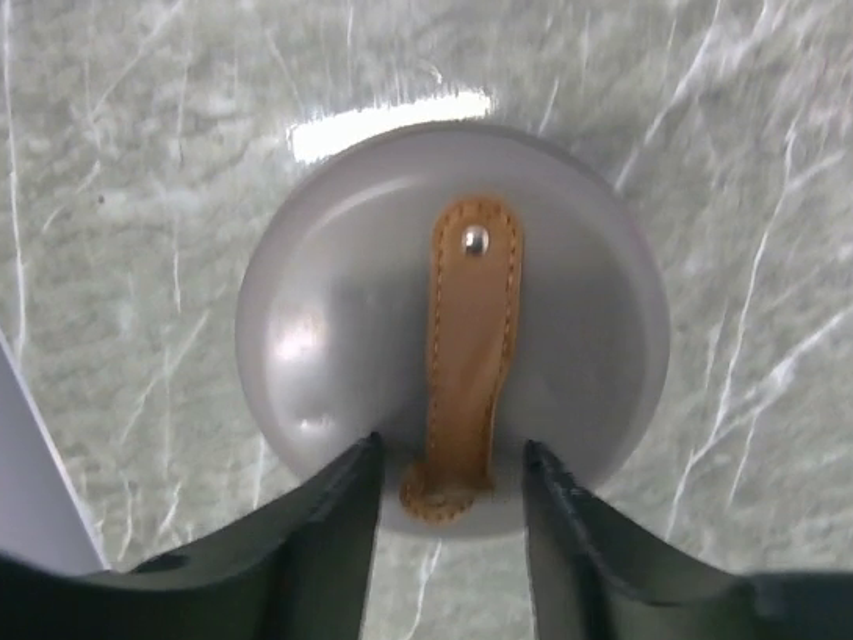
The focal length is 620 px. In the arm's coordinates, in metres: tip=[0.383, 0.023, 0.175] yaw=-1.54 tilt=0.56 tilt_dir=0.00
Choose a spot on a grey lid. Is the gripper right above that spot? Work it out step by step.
Grey lid: at (331, 320)
Spot straight below the gripper: (452, 452)
Error right in the image ≈ -0.028 m
Error up in the image ≈ 0.033 m
Image right, in the arm's axes = (cos(yaw), sin(yaw)) = (cos(-1.54), sin(-1.54)) = (0.031, -1.000)
Image up, in the arm's axes = (-sin(yaw), cos(yaw)) = (1.000, 0.031)
Move = error right × image right + error up × image up = -0.028 × (0.031, -1.000) + 0.033 × (1.000, 0.031) = (0.032, 0.029) m
Target = tip + move = (0.383, 0.023) + (0.032, 0.029) = (0.415, 0.052) m
Length of the move = √(0.032² + 0.029²) = 0.043 m
Lined up (within 0.02 m)? 0.043 ≥ 0.02, so no
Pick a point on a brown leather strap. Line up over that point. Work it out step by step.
Brown leather strap: at (476, 277)
Spot straight below the gripper: (452, 452)
Error right in the image ≈ 0.005 m
Error up in the image ≈ 0.043 m
Image right, in the arm's axes = (cos(yaw), sin(yaw)) = (cos(-1.54), sin(-1.54)) = (0.031, -1.000)
Image up, in the arm's axes = (-sin(yaw), cos(yaw)) = (1.000, 0.031)
Move = error right × image right + error up × image up = 0.005 × (0.031, -1.000) + 0.043 × (1.000, 0.031) = (0.043, -0.004) m
Target = tip + move = (0.383, 0.023) + (0.043, -0.004) = (0.426, 0.019) m
Length of the move = √(0.043² + (-0.004)²) = 0.043 m
Lined up already (within 0.02 m)? 0.043 ≥ 0.02, so no
